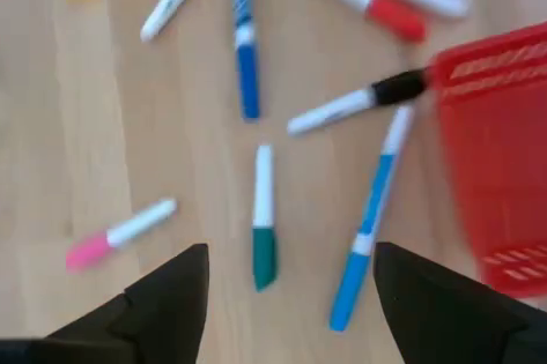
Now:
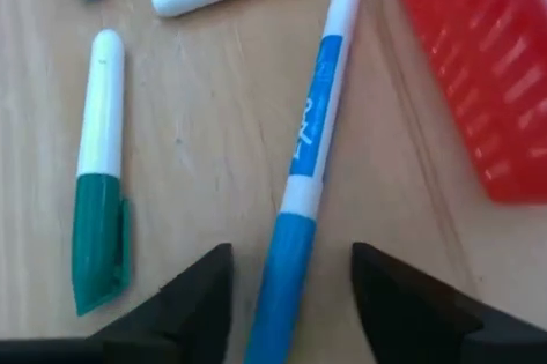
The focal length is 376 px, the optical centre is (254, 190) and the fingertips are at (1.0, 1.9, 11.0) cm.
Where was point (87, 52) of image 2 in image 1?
[252, 155]
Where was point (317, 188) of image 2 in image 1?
[372, 240]
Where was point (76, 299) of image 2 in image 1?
[257, 285]
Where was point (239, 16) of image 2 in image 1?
[339, 127]
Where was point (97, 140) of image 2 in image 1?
[262, 210]
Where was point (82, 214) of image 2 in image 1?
[257, 246]
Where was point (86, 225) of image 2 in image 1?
[259, 252]
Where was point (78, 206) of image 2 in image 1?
[254, 242]
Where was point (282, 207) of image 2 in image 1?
[353, 248]
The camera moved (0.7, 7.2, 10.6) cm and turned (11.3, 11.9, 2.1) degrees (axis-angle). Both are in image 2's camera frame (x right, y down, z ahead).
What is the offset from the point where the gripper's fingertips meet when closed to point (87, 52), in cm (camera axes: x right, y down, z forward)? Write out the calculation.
In image 1: (252, 155)
Lens distortion: small
With the camera's turn undone = (252, 155) rotated by (-11.3, -11.9, -2.1) degrees = (172, 231)
Disparity in y = 231 − 52 = 179 px
Pixels from centre = 231 − 190 = 41 px
Depth = (focal length × move down − pixels from centre × move ahead) / disparity = (376 × 7.2 − 41 × 10.6) / 179 = (2707.2 − 434.6) / 179 = 2272.6 / 179 = 12.7 cm
Right of the camera = (x − centre x) × depth / focal length = (87 − 254) × 12.7 / 376 = -5.6 cm
Down from the camera = (y − centre y) × depth / focal length = (52 − 190) × 12.7 / 376 = -4.7 cm
Offset = (right, down, depth) − fingertips = (-5.6, -4.7, 12.7) − (1.0, 1.9, 11.0) = (-6.6, -6.6, 1.7) cm
Between the fingers? no
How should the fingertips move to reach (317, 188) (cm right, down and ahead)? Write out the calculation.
In image 1: (372, 240)
Lens distortion: small
With the camera's turn undone = (372, 240) rotated by (-11.3, -11.9, -2.1) degrees = (297, 312)
Disparity in y = 312 − 188 = 124 px
Pixels from centre = 312 − 190 = 122 px
Depth = (focal length × move down − pixels from centre × move ahead) / disparity = (376 × 7.2 − 122 × 10.6) / 124 = (2707.2 − 1293.2) / 124 = 1414 / 124 = 11.4 cm
Right of the camera = (x − centre x) × depth / focal length = (317 − 254) × 11.4 / 376 = 1.9 cm
Down from the camera = (y − centre y) × depth / focal length = (188 − 190) × 11.4 / 376 = -0.1 cm
Offset = (right, down, depth) − fingertips = (1.9, -0.1, 11.4) − (1.0, 1.9, 11.0) = (0.9, -2.0, 0.4) cm
Between the fingers? maybe
